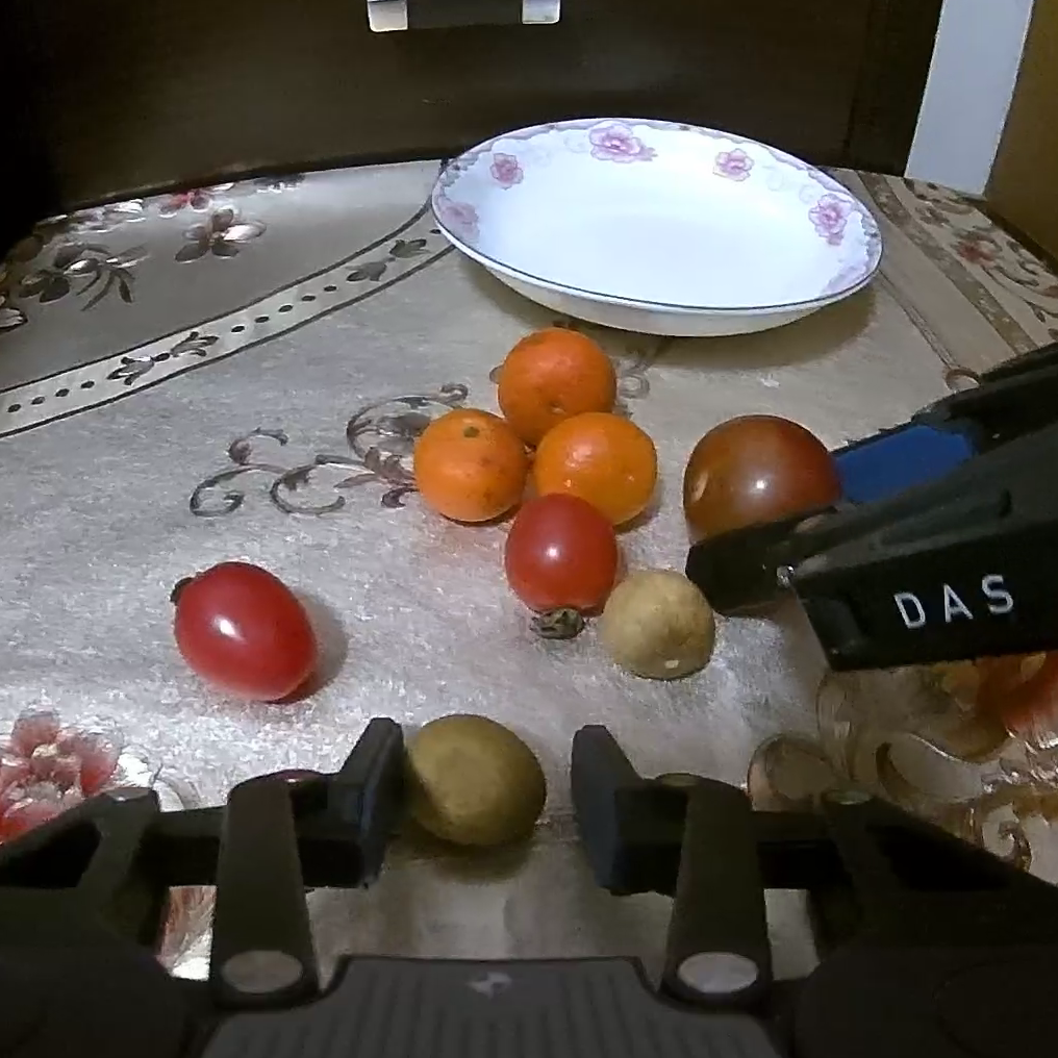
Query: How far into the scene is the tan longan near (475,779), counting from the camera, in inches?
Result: approximately 5.5 inches
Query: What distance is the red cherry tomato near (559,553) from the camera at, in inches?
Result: approximately 6.9 inches
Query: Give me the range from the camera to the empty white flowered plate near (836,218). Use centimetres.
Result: approximately 28.0 centimetres
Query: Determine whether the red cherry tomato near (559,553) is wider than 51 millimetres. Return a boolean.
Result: false
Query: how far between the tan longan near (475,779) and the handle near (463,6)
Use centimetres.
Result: approximately 32.5 centimetres
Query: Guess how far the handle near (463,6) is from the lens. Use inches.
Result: approximately 11.2 inches
